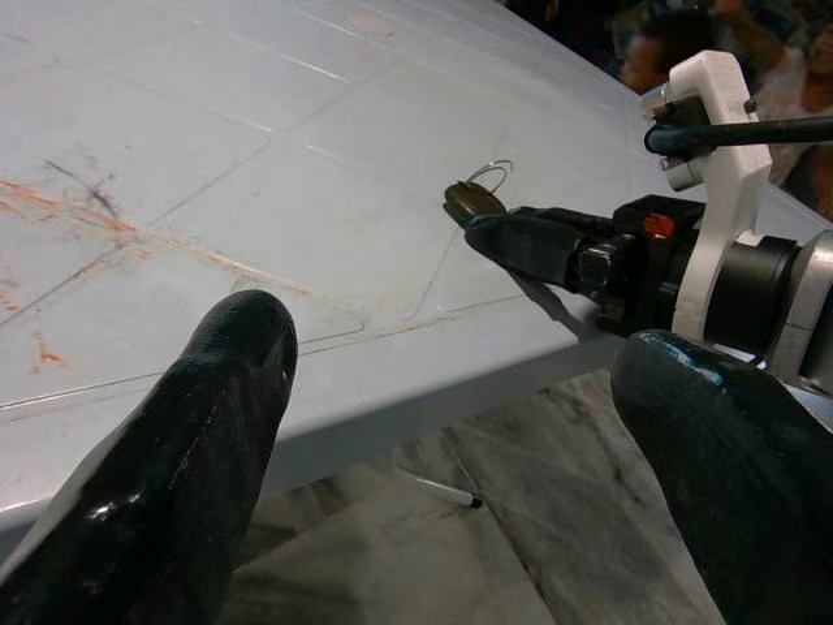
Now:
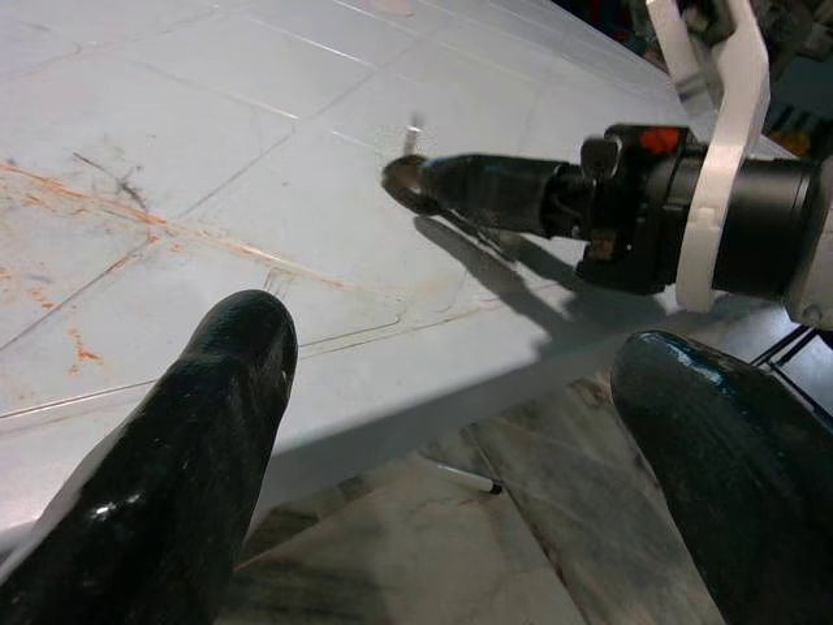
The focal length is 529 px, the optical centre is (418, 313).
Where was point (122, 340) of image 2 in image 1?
[86, 343]
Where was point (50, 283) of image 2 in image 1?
[15, 286]
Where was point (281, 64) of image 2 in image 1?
[260, 79]
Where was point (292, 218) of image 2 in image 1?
[262, 227]
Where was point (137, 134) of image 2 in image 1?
[111, 144]
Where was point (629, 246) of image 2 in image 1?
moved
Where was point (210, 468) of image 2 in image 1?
on the gripper
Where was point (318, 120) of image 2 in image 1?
[293, 134]
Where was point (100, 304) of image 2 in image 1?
[66, 307]
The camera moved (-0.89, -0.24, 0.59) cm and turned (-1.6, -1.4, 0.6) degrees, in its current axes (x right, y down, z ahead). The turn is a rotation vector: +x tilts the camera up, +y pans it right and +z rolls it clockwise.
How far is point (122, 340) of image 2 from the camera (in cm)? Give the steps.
In image 1: (86, 343)
Lens distortion: small
With the camera's turn undone = (86, 343) rotated by (1.6, 1.4, -0.6) degrees = (104, 331)
Parallax in x = 104 - 122 = -18 px
Pixels from centre = 104 - 418 = -314 px
Depth = (focal length * move right - pixels from centre * move ahead) / parallax = (529 * (-0.89) - (-314) * 0.59) / (-18) = (-470.81 - (-185.26)) / (-18) = -285.55 / (-18) = 15.9 cm
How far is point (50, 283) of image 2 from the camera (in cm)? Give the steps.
In image 1: (15, 286)
Lens distortion: small
With the camera's turn undone = (15, 286) rotated by (1.6, 1.4, -0.6) degrees = (34, 276)
Parallax in x = 34 - 50 = -16 px
Pixels from centre = 34 - 418 = -384 px
Depth = (focal length * move right - pixels from centre * move ahead) / parallax = (529 * (-0.89) - (-384) * 0.59) / (-16) = (-470.81 - (-226.56)) / (-16) = -244.25 / (-16) = 15.3 cm
